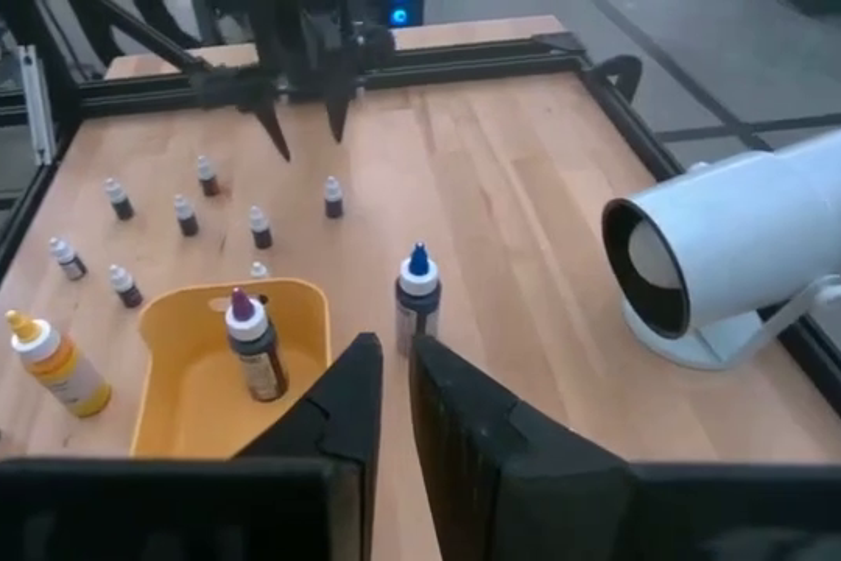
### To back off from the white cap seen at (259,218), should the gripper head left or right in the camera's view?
right

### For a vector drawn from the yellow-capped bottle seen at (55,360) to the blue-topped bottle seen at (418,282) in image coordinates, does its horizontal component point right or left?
right

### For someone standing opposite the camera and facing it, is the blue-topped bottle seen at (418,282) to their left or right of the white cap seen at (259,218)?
left

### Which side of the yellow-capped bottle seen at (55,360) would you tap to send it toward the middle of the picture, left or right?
left

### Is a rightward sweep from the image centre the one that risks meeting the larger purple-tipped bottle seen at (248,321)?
no

